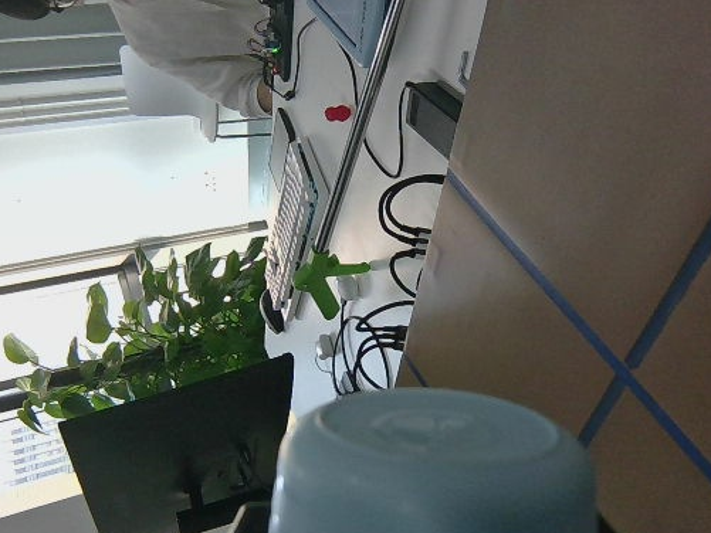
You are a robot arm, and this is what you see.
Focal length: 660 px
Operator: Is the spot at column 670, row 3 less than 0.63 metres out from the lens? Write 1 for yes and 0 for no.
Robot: 1
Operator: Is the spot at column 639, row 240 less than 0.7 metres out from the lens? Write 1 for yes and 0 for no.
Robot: 1
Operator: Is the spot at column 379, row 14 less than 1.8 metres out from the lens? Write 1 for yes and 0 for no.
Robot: 1
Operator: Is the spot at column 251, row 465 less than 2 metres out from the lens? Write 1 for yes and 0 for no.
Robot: 1
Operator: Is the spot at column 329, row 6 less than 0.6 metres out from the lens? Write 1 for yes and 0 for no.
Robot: 0
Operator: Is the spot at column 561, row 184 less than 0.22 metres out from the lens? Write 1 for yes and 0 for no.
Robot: 0
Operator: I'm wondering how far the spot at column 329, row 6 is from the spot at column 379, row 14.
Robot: 0.142 metres
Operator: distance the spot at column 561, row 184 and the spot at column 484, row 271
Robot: 0.125 metres
